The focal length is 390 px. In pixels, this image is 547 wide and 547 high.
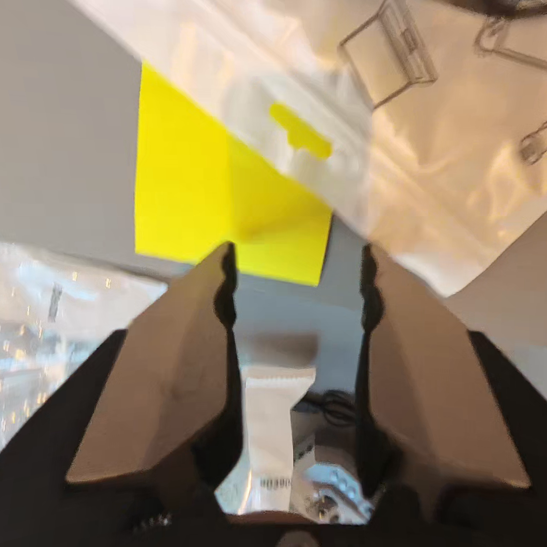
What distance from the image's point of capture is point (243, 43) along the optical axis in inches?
4.73

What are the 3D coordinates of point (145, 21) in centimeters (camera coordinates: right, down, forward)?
(-3.8, -7.7, 12.5)

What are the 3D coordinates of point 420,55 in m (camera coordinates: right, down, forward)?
(0.042, -0.061, 0.109)

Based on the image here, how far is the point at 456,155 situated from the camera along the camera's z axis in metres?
0.121

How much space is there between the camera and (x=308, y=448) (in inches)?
9.98

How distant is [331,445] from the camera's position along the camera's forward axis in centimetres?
25.4

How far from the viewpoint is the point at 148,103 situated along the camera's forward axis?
0.150m

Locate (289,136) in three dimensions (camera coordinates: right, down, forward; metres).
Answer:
(0.006, -0.045, 0.130)

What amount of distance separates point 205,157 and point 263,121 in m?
0.032

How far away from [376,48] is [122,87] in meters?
0.094

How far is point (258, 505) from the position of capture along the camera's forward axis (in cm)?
21.0

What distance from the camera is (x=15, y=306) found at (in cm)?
24.2

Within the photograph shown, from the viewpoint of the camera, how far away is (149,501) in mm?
63

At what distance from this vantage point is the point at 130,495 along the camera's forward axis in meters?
0.061
